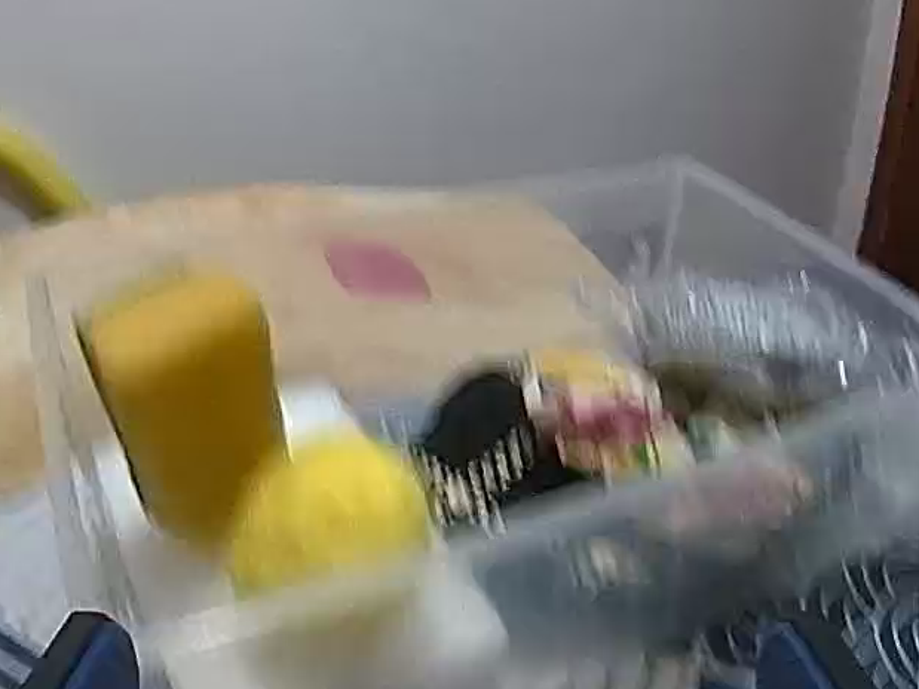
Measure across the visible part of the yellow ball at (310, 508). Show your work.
True span ≈ 4.0 cm
Endpoints: (234, 528), (419, 480)
Span in the image = √((419 - 234)² + (528 - 480)²) = 191 px
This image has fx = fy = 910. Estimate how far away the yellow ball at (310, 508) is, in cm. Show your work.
Distance from the camera = focal length · true span / span in the image = 910 · 4.0 / 191 = 19.1 cm
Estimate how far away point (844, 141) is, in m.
2.229
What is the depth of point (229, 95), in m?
1.496
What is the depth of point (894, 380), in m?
0.269
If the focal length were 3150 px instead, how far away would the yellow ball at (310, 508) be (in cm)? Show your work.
Distance from the camera = focal length · true span / span in the image = 3150 · 4.0 / 191 = 66.0 cm
